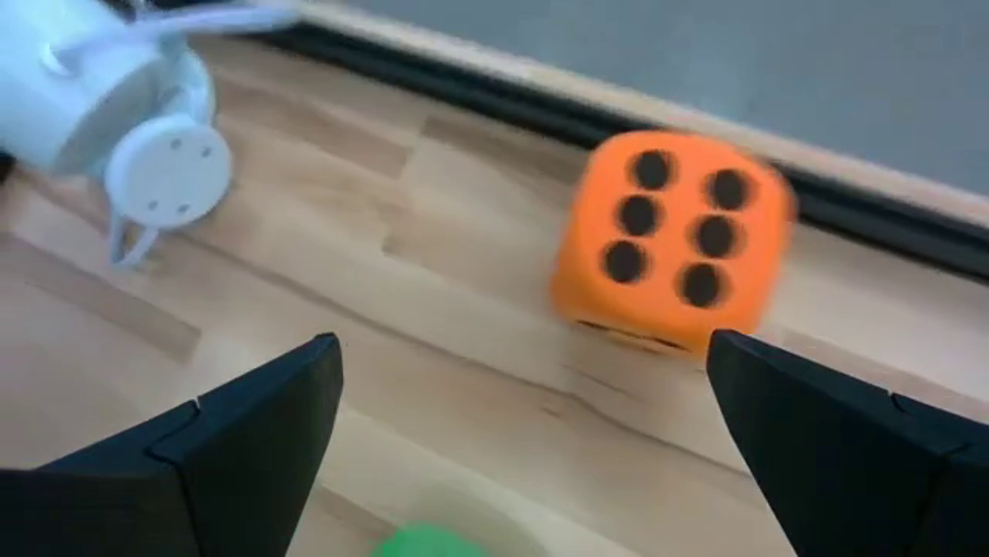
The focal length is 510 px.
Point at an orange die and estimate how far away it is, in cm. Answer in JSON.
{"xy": [682, 217], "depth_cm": 18.9}
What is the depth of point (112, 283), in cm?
32.7
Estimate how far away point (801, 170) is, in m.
0.243
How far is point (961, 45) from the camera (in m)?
0.256
